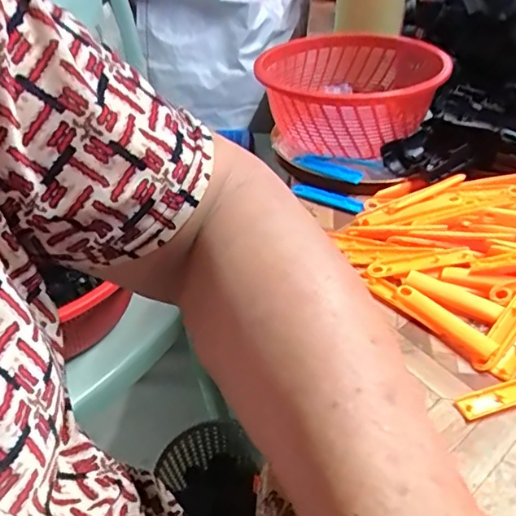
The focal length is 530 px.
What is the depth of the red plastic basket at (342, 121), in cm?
53.2
